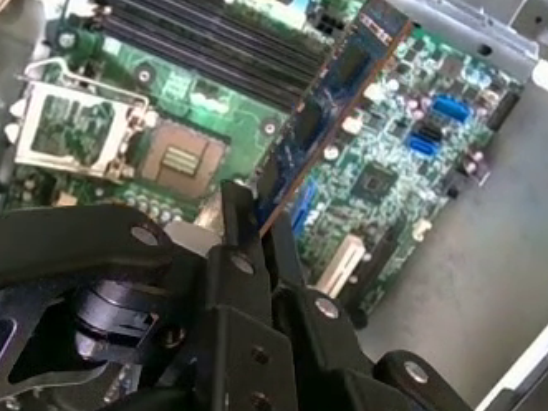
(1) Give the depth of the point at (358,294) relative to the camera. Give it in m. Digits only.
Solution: 0.427
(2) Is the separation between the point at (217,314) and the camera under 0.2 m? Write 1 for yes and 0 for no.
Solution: 1
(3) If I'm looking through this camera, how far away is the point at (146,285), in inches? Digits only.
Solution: 4.4
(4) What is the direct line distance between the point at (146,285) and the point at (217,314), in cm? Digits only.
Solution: 1.8
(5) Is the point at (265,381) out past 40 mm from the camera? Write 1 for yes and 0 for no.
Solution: 1
